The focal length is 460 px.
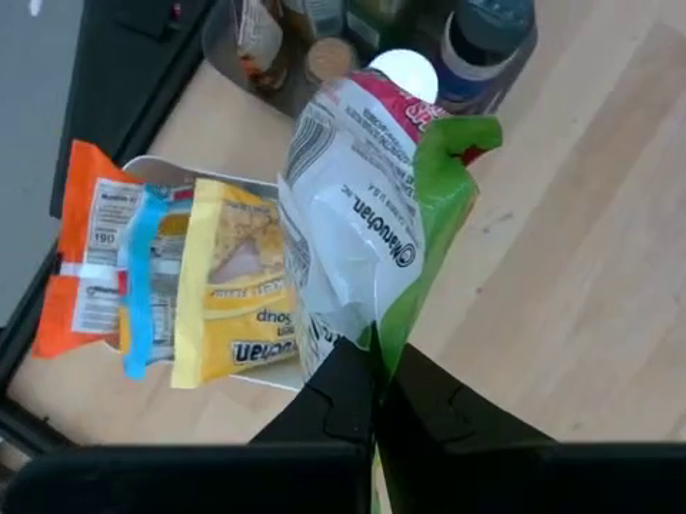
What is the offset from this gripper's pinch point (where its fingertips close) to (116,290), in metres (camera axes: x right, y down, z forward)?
(-0.138, 0.000, 0.156)

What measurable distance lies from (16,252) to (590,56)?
3.836ft

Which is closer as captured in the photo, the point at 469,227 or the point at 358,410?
the point at 358,410

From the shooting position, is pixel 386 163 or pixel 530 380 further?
pixel 530 380

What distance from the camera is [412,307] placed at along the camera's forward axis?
0.293ft

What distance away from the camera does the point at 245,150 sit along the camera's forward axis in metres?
0.39

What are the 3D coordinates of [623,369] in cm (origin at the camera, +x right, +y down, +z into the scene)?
(22.8, 9.1, 38.4)

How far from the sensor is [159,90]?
1.242 feet

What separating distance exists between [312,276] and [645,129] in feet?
1.25

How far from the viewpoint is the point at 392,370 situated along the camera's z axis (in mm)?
82

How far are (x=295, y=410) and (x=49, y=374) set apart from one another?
1.400ft

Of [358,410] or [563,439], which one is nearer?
[358,410]

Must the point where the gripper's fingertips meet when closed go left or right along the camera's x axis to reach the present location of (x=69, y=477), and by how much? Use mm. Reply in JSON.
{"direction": "left", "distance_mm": 26}

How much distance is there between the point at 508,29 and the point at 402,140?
0.692 feet

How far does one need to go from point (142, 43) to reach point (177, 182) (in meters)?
0.14

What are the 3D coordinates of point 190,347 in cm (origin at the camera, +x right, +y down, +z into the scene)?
(-9.1, 5.4, 27.0)

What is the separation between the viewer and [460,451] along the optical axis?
0.05m

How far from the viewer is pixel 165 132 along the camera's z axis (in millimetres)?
388

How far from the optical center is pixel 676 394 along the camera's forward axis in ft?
1.26

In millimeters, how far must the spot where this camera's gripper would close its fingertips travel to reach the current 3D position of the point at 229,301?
186

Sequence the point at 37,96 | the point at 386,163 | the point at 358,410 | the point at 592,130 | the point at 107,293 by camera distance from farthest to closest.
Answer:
the point at 37,96, the point at 592,130, the point at 107,293, the point at 386,163, the point at 358,410

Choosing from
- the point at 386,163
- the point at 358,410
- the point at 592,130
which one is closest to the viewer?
the point at 358,410

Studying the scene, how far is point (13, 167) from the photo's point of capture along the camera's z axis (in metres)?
1.04

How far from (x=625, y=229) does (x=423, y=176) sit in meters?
0.35

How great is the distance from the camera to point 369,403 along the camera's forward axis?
0.07m

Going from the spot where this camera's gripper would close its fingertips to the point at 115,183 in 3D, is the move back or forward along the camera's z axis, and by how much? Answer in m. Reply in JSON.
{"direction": "forward", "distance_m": 0.147}

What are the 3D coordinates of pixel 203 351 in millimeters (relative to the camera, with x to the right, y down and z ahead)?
(-83, 57, 272)
